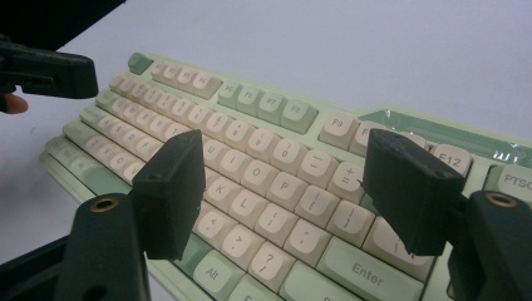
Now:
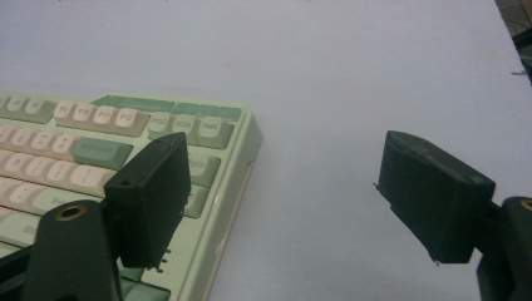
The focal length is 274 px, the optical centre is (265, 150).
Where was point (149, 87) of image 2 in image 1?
[400, 95]
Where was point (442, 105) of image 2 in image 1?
out of view
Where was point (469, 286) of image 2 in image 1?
out of view
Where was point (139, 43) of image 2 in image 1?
[368, 30]
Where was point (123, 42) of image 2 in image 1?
[344, 26]
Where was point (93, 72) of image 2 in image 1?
[314, 61]
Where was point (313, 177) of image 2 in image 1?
out of view
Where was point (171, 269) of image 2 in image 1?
out of view
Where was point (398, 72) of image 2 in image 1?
out of view
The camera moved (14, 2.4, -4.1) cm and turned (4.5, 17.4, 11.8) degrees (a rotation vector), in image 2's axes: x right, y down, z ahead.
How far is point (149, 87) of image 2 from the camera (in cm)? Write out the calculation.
Match in image 1: (400, 95)
Lens distortion: small
With the camera's turn undone = (400, 95) rotated by (-4.5, -17.4, -11.8) degrees = (297, 105)
Disparity in x = 297 - 149 = 148 px
Pixels from centre = 297 - 265 = 32 px
Depth = (focal length * move right - pixels from centre * move ahead) / disparity = (274 * 14 - 32 * (-4.1)) / 148 = (3836 - (-131.2)) / 148 = 3967.2 / 148 = 26.8 cm
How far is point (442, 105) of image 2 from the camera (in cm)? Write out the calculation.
Match in image 1: out of view, so can't triangulate
Estimated depth ≈ 20.8 cm
